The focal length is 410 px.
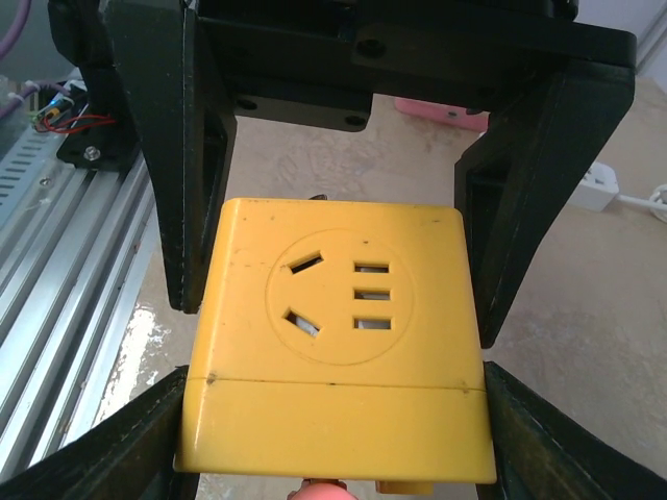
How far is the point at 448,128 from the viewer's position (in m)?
0.524

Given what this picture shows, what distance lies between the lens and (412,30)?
8.6 centimetres

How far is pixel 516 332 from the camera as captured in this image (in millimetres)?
352

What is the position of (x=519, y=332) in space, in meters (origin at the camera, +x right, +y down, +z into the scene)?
(0.161, 0.074, 0.352)

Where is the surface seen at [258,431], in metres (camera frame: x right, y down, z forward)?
(-0.013, 0.032, 0.072)

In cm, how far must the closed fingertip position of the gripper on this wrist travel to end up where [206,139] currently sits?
7.9

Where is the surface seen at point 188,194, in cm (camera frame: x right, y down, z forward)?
(-3.6, -1.3, 10.0)

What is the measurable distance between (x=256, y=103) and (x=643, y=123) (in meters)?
0.688

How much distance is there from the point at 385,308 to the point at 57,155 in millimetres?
433

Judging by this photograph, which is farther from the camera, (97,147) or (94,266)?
(97,147)

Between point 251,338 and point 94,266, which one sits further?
point 94,266

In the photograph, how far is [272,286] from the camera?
86 millimetres

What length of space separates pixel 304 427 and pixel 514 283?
69 millimetres

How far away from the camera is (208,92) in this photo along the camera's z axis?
0.337 ft

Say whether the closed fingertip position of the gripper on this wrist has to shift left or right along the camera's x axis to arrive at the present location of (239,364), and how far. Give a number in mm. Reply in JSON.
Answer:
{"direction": "left", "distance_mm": 19}

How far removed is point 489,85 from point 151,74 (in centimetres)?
8.3

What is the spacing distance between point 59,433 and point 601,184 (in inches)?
21.40

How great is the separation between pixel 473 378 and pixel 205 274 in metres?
0.074

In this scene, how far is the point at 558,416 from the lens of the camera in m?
0.069

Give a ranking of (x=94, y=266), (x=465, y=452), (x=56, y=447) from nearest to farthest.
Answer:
(x=465, y=452) → (x=56, y=447) → (x=94, y=266)

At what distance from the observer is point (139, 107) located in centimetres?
9.2

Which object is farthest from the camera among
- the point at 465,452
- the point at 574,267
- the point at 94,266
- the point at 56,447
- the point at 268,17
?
the point at 574,267

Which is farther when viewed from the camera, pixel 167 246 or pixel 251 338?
pixel 167 246

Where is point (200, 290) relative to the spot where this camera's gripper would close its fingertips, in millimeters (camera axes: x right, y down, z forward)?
(-37, -22, 15)

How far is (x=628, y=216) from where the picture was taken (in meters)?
0.465

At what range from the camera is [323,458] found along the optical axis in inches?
2.75

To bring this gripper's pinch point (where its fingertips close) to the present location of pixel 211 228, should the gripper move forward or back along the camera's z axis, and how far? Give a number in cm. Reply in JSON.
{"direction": "forward", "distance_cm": 1.9}
